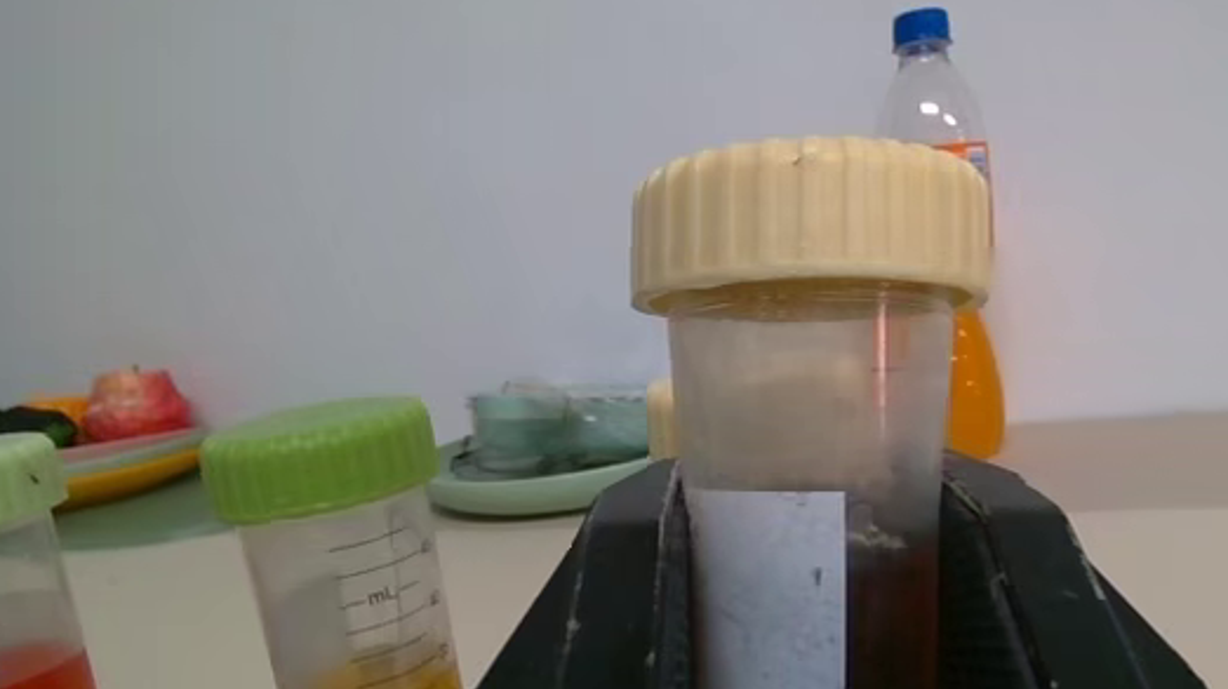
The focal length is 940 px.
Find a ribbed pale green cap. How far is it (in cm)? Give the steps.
Location: (332, 457)
Endpoints: (204, 482), (430, 436)
Size in the image = sqrt((430 - 204)^2 + (482 - 436)^2) = 231 px
Physical size: about 3.3 cm
Depth = focal length * physical size / size in the image = 940 * 3.3 / 231 = 13.4 cm
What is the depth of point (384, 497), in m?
0.136
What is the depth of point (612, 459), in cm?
54.2
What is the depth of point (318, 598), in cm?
13.8
